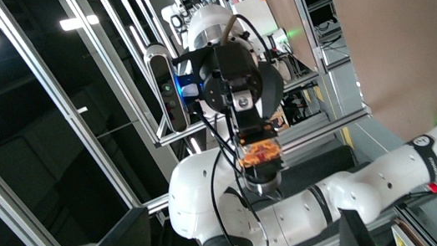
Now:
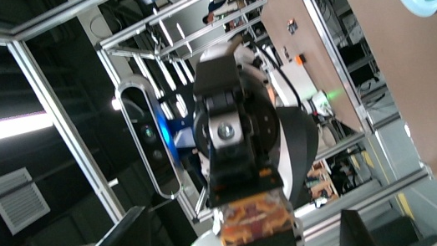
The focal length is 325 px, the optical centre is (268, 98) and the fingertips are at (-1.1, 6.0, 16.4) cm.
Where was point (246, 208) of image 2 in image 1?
[258, 146]
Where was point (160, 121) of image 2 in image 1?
[175, 80]
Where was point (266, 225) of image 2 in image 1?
[267, 155]
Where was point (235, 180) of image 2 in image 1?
[252, 131]
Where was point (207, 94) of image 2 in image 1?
[230, 78]
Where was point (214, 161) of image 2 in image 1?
[237, 120]
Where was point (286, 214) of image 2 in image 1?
[278, 150]
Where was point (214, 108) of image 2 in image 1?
[234, 86]
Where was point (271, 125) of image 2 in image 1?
[257, 87]
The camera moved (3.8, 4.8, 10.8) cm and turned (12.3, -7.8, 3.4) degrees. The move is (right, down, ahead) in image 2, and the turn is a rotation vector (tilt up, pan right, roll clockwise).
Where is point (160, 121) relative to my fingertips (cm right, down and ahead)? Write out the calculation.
Same point in image 1: (175, 80)
Lens distortion: small
With the camera's turn undone = (175, 80) rotated by (-12.3, 7.8, -3.4) degrees = (222, 154)
Parallax in x = 222 - 160 = 62 px
Pixels from centre = 222 - 268 = -46 px
Depth = (focal length × move right - pixels from centre × move ahead) / parallax = (325 × 3.8 - (-46) × 10.8) / 62 = (1235 - (-496.8)) / 62 = 1731.8 / 62 = 27.9 cm
Right of the camera ≈ -9.4 cm
Down from the camera ≈ 2.0 cm
From the fingertips = (right, down, depth) - fingertips = (-9.4, 2.0, 27.9) - (-1.1, 6.0, 16.4) = (-8.3, -4.0, 11.5) cm
If I closed now, would that point be between the fingertips? no
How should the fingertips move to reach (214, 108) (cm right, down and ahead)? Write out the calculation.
Same point in image 1: (234, 86)
Lens distortion: small
With the camera's turn undone = (234, 86) rotated by (-12.3, 7.8, -3.4) degrees = (280, 157)
Parallax in x = 280 - 214 = 66 px
Pixels from centre = 280 - 268 = 12 px
Depth = (focal length × move right - pixels from centre × move ahead) / parallax = (325 × 3.8 - 12 × 10.8) / 66 = (1235 - 129.6) / 66 = 1105.4 / 66 = 16.7 cm
Right of the camera = (x - centre x) × depth / focal length = (214 - 268) × 16.7 / 325 = -2.8 cm
Down from the camera = (y - centre y) × depth / focal length = (108 - 98) × 16.7 / 325 = 0.5 cm
From the fingertips = (right, down, depth) - fingertips = (-2.8, 0.5, 16.7) - (-1.1, 6.0, 16.4) = (-1.7, -5.5, 0.3) cm
If I closed now, would that point be between the fingertips? no
